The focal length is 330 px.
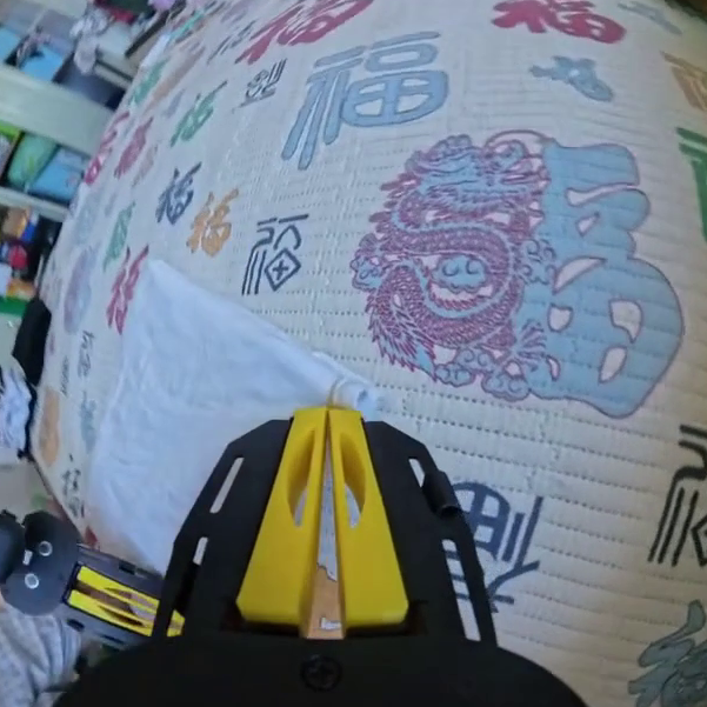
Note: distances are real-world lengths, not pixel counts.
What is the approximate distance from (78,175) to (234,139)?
7.778 ft

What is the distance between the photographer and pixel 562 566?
0.384 ft

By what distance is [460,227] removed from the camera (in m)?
0.169

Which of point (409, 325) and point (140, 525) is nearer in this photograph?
point (409, 325)

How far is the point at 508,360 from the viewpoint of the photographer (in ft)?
0.484

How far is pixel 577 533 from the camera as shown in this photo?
119 mm

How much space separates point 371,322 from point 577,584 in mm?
170

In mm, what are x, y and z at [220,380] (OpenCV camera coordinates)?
(-94, 17, 223)

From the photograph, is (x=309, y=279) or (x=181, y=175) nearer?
(x=309, y=279)

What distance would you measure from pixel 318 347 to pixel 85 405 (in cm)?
38.8

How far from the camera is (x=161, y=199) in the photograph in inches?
12.79

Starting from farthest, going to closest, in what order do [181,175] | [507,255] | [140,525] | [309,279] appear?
[181,175]
[140,525]
[309,279]
[507,255]

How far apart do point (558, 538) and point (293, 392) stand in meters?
0.161

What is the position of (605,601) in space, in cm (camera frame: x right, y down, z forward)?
(12.7, 11.0, 10.3)

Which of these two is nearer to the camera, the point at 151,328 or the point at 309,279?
the point at 309,279

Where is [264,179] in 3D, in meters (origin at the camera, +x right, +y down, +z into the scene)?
(-0.068, -0.141, 0.245)

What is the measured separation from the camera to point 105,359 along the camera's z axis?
33.5 cm

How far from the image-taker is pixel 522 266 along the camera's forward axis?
0.152 metres

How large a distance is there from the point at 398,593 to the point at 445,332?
12.8cm

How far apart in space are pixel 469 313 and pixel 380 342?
1.89 inches

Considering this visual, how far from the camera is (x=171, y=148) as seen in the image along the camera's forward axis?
35.2cm

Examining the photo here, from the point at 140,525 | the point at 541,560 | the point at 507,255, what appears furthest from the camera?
the point at 140,525

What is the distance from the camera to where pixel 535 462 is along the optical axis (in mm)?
134
